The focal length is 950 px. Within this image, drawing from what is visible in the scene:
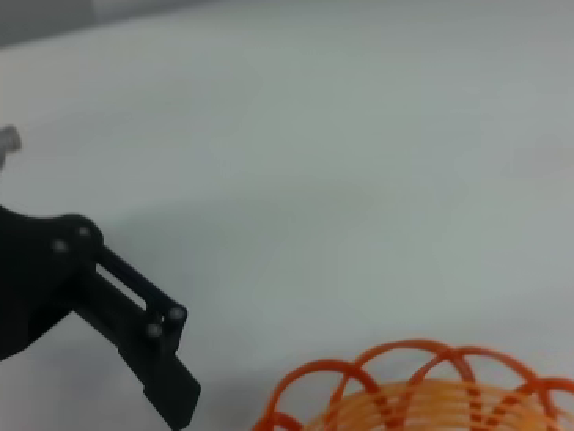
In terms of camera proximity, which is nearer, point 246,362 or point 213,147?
point 246,362

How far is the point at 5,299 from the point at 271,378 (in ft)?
0.42

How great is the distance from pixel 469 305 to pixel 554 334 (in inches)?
1.46

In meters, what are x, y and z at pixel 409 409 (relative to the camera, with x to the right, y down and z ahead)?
(0.040, 0.064, 0.313)

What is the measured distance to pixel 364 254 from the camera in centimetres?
43.7

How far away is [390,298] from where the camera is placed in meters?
0.41

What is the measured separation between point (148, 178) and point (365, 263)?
0.494 ft

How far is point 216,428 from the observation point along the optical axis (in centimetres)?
35.8

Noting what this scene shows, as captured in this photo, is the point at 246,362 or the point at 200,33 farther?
the point at 200,33

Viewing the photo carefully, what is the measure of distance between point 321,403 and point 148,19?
447mm

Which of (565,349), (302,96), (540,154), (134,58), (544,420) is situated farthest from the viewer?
(134,58)

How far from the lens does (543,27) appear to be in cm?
61.2

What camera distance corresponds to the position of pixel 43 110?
2.024 ft

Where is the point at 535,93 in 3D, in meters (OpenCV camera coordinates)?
(0.140, -0.069, 0.541)

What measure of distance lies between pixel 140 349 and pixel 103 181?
0.24m

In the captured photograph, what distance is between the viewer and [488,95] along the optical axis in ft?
1.79

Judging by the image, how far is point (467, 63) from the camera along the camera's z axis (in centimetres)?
58.6

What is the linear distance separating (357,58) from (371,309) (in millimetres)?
254

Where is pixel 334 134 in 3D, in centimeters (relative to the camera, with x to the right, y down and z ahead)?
(2.7, -4.6, 53.5)

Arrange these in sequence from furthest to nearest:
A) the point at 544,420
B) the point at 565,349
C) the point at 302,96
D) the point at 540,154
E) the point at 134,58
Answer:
the point at 134,58 > the point at 302,96 > the point at 540,154 > the point at 565,349 > the point at 544,420

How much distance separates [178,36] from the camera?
2.258 feet

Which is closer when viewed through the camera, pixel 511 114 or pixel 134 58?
pixel 511 114

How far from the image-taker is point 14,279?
0.941ft
